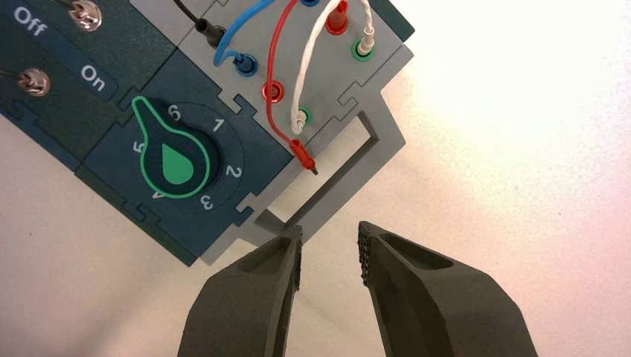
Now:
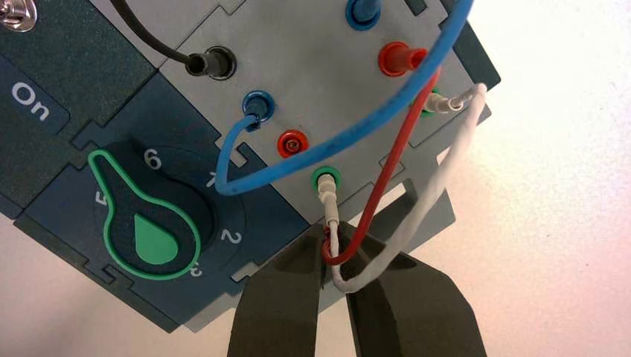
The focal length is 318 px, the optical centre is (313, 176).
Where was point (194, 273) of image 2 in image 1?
[207, 206]
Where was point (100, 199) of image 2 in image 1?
[137, 148]
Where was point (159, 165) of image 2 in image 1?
[179, 117]
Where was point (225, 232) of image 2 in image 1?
[228, 168]
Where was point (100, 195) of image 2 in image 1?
[136, 145]
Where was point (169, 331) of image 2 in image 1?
[188, 265]
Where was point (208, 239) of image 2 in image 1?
[216, 175]
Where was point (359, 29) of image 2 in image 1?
[308, 5]
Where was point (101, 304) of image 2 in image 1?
[129, 288]
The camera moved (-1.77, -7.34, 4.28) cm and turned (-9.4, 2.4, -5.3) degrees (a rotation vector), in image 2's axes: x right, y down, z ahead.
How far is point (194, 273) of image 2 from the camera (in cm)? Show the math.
Same point in image 1: (207, 206)
Lens distortion: small
Without the rotation = (207, 206) rotated by (9.4, -2.4, 5.3) degrees = (192, 143)
Parallax in y = 143 − 273 = -130 px
Pixels from centre = 143 − 176 = -33 px
Depth = (focal length × move down − pixels from centre × move ahead) ÷ parallax = (318 × (-7.34) − (-33) × 4.28) ÷ (-130) = (-2334.12 − (-141.24)) ÷ (-130) = -2192.88 ÷ (-130) = 16.9 cm
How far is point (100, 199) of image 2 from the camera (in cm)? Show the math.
Same point in image 1: (137, 148)
Lens distortion: small
Without the rotation = (137, 148) rotated by (9.4, -2.4, 5.3) degrees = (119, 75)
Parallax in y = 75 − 199 = -124 px
Pixels from centre = 75 − 176 = -101 px
Depth = (focal length × move down − pixels from centre × move ahead) ÷ parallax = (318 × (-7.34) − (-101) × 4.28) ÷ (-124) = (-2334.12 − (-432.28)) ÷ (-124) = -1901.84 ÷ (-124) = 15.3 cm
